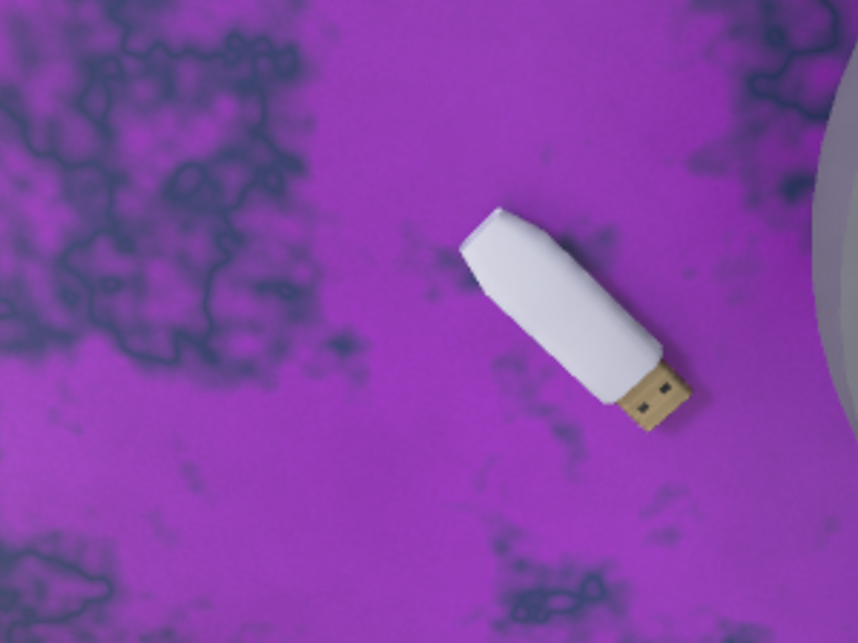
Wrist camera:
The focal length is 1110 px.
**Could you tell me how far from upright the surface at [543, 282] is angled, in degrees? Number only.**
89

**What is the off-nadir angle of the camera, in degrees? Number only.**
19

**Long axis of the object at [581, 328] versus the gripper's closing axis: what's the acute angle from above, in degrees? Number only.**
44

